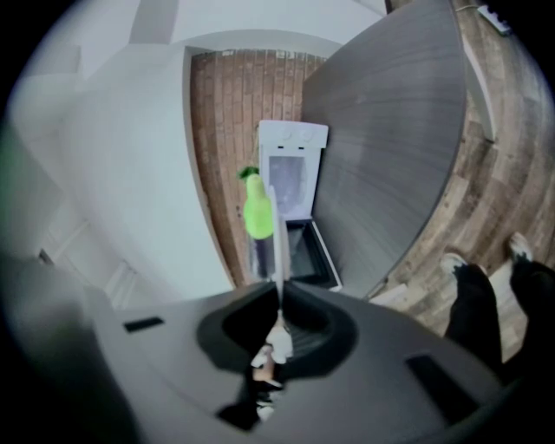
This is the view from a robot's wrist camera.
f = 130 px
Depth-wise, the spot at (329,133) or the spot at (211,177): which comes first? spot at (329,133)
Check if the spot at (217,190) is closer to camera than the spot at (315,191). No
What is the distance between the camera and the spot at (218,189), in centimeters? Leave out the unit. 88.5
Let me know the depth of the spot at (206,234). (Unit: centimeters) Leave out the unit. 93.5
